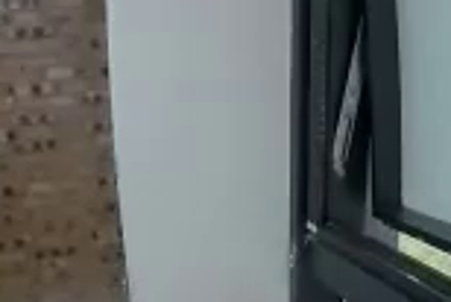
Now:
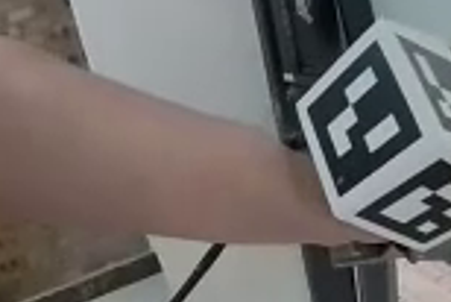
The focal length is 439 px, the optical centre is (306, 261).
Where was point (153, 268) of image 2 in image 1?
out of view
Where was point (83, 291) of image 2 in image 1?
out of view
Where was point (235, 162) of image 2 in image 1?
moved
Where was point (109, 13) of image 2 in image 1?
[152, 129]
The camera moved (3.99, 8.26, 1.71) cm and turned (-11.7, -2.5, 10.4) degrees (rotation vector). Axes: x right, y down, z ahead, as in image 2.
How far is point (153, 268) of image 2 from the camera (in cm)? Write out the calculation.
In image 1: out of view, so can't triangulate
Estimated depth ≈ 197.8 cm
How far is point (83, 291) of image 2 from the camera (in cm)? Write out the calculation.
In image 1: out of view, so can't triangulate
Estimated depth ≈ 186.9 cm
